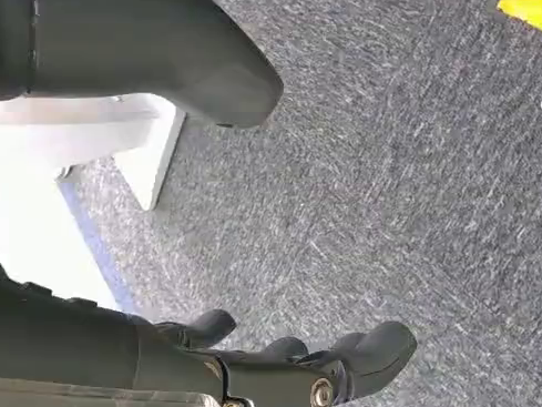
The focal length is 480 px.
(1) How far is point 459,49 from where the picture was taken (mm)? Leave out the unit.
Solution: 628
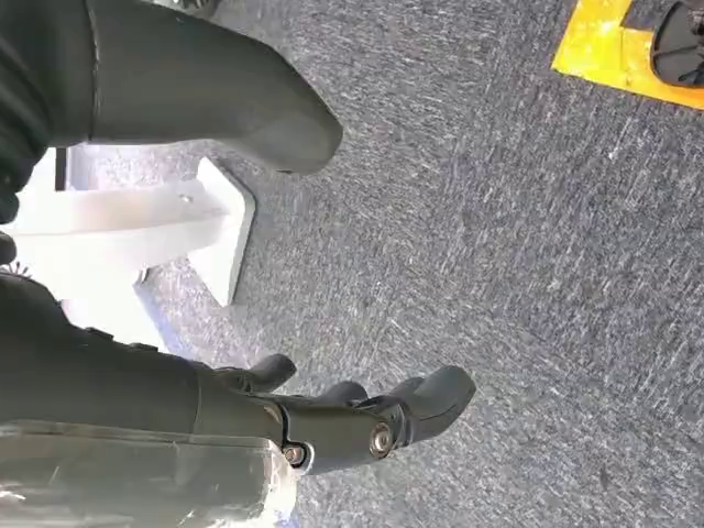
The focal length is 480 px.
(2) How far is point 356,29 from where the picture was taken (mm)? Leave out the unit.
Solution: 850
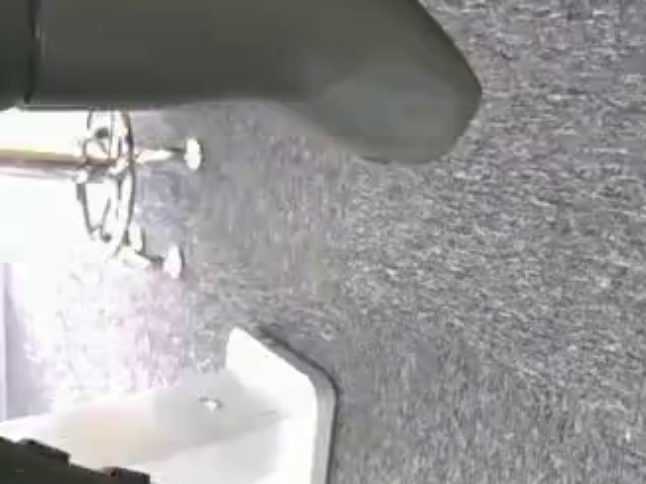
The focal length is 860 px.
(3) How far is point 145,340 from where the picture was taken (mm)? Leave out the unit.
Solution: 1735
